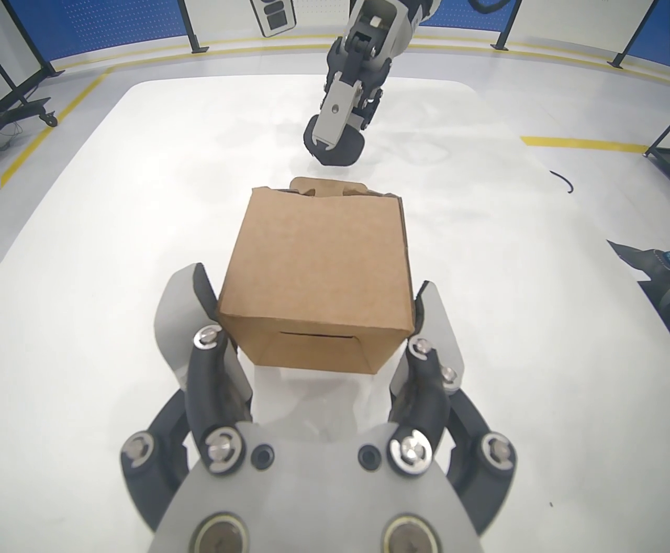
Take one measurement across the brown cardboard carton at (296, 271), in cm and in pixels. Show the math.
Physical size ≈ 7.5 cm
Opposite edges: (228, 266), (411, 282)
Size in the image = √((411 - 228)² + (282 - 266)²) = 184 px
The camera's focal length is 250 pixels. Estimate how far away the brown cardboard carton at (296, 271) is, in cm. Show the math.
Distance = focal length × physical size / size in the image = 250 × 7.5 / 184 = 10.2 cm
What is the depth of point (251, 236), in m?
0.115
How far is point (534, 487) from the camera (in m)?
0.131
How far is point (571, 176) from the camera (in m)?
1.231
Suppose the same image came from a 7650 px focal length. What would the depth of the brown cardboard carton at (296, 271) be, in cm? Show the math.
Distance = focal length × physical size / size in the image = 7650 × 7.5 / 184 = 311.8 cm
